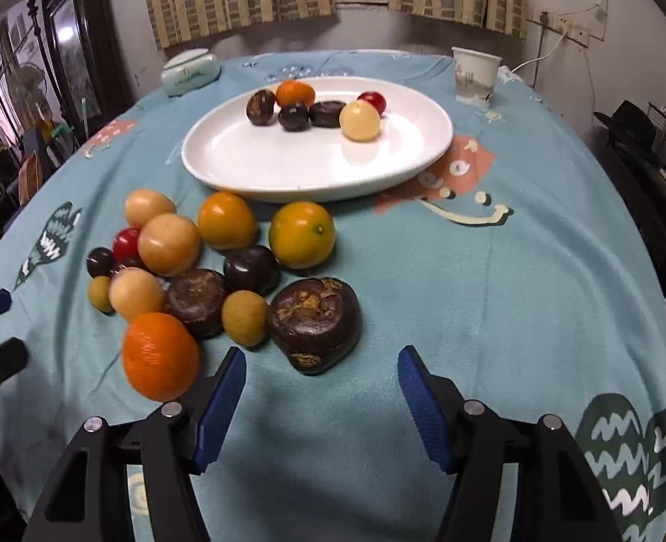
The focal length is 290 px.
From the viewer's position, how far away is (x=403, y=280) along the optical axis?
0.162 metres

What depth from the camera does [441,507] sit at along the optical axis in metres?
0.087

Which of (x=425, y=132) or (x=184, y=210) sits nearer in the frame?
(x=184, y=210)

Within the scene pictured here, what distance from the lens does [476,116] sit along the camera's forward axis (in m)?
0.291

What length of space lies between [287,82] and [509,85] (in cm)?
41.6

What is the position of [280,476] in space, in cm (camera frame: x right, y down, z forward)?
(-2.3, 9.2, 10.5)

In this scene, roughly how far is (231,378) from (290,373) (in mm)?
46

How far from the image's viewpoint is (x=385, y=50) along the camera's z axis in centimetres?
51.8

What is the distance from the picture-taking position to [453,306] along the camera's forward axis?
15.0 centimetres

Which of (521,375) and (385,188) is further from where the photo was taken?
(385,188)

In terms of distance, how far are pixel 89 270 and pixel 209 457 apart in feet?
0.636

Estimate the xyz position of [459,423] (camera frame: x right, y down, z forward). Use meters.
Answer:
(0.037, 0.044, 0.069)

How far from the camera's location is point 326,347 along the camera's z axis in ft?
0.405

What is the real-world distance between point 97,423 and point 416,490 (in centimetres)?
12.5

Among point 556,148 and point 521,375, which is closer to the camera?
point 521,375

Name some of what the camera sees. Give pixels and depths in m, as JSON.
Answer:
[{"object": "heaped round loose fruits", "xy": [213, 276], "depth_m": 0.154}, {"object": "white oval plate", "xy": [234, 159], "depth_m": 0.249}]

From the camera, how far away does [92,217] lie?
0.764ft

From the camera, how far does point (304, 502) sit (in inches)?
3.79
